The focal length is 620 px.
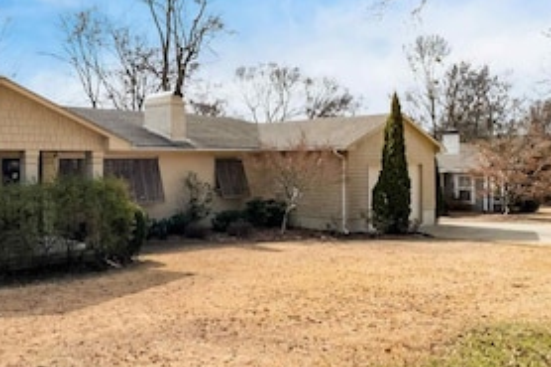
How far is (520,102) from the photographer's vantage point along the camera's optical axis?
41736 mm

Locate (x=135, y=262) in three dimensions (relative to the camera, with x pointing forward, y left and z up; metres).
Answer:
(13.24, 3.08, -1.73)

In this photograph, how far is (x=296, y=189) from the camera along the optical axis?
791 inches

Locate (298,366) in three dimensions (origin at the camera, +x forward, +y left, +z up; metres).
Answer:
(6.59, -0.18, -1.85)

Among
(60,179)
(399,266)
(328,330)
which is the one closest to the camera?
(328,330)

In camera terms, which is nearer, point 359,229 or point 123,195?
point 123,195

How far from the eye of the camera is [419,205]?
903 inches

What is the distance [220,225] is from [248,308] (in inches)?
407

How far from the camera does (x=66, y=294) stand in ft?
31.8

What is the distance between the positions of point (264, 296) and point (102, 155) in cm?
596

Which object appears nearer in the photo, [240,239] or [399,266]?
[399,266]

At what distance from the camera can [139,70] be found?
1303 inches

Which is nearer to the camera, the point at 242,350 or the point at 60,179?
the point at 242,350

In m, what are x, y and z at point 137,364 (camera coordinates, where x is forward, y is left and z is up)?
(6.32, 1.44, -1.86)

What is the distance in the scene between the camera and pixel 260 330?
26.1ft

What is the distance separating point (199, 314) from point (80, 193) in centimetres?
443

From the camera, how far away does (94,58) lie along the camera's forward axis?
1303 inches

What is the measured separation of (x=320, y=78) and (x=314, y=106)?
193cm

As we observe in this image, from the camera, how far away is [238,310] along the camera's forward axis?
9008 millimetres

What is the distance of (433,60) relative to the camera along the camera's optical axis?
4263cm

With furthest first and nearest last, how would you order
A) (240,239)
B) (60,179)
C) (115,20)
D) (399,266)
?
(115,20), (240,239), (399,266), (60,179)

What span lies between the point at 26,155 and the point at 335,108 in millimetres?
32530

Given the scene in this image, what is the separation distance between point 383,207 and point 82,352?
14.8 metres
